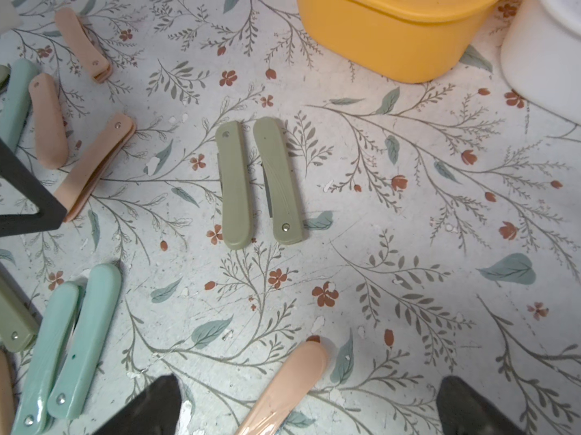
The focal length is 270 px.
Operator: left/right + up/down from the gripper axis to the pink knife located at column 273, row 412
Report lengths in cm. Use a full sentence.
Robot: The in-plane displacement from the gripper axis to the pink knife located at column 273, row 412 amounts to 2.3 cm to the left and 7.8 cm down.
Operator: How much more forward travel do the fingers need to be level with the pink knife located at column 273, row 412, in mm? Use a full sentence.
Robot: Projected onto the approach axis, the distance from the fingertips to the pink knife located at column 273, row 412 comes to 44 mm.
